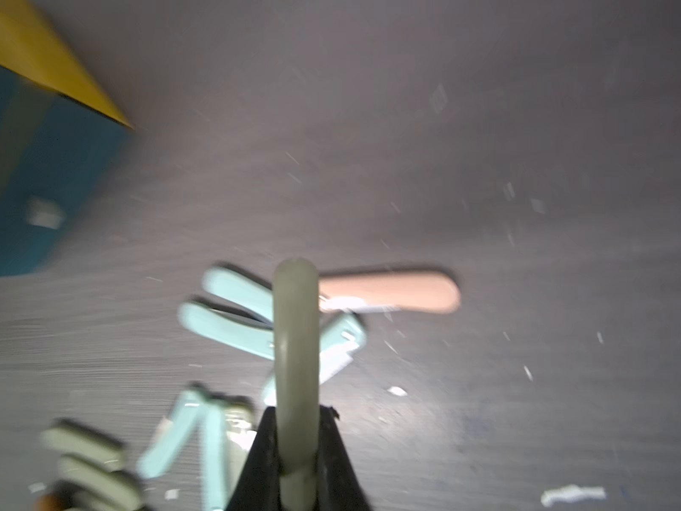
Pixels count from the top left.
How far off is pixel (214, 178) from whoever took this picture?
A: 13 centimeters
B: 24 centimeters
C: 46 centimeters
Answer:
B
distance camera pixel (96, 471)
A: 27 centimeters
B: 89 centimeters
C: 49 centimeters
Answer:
A
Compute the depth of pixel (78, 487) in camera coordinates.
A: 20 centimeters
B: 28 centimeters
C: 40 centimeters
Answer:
B
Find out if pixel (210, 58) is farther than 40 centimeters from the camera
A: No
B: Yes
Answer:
A
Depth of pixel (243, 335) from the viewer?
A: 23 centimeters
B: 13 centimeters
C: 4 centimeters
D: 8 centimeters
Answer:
A
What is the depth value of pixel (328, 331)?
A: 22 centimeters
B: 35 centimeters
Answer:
A
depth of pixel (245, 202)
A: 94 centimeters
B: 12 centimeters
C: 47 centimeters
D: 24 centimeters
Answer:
D
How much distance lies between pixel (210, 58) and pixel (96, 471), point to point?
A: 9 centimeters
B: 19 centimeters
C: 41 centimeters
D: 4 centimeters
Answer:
C
